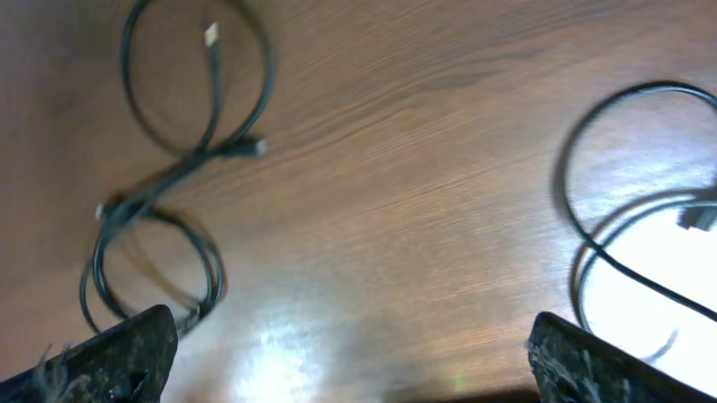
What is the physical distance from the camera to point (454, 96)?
0.984 ft

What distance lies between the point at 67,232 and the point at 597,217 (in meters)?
0.587

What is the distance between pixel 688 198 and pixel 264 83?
0.365m

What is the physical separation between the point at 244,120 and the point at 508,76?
0.237 metres

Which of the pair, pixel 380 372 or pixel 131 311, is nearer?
pixel 380 372

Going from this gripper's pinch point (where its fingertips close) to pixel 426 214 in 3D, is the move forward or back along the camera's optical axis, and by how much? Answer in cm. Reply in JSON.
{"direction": "forward", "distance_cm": 24.2}

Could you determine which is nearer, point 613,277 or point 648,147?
point 648,147

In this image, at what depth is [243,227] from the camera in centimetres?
38.9

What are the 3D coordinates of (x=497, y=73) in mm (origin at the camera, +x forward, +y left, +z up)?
(287, -113, 101)

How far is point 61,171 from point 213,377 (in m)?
0.316

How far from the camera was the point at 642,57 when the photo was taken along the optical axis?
10.31 inches

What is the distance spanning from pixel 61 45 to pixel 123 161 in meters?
0.130

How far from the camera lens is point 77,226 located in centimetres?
44.7

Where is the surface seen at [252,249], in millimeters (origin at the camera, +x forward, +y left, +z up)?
(395, 111, -53)

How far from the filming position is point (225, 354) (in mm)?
455

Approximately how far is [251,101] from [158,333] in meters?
0.289

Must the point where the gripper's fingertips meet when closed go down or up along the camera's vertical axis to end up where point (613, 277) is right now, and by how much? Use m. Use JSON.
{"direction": "down", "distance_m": 0.032}

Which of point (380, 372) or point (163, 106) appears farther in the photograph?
point (380, 372)

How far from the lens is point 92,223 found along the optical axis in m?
0.440

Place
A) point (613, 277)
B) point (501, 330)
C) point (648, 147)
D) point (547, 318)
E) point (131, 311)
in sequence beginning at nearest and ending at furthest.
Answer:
point (547, 318)
point (648, 147)
point (613, 277)
point (501, 330)
point (131, 311)

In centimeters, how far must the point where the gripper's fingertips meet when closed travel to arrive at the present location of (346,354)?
34.5

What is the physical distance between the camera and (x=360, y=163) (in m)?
0.337

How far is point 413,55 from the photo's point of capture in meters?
0.297

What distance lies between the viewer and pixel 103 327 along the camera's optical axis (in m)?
0.495

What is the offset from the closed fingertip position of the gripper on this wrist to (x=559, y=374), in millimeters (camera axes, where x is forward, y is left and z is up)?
(-12, -47, -5)

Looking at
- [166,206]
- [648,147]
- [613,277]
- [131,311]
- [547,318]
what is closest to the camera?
[547,318]

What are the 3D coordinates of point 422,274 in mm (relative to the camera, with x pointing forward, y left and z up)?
(357, -66, -73)
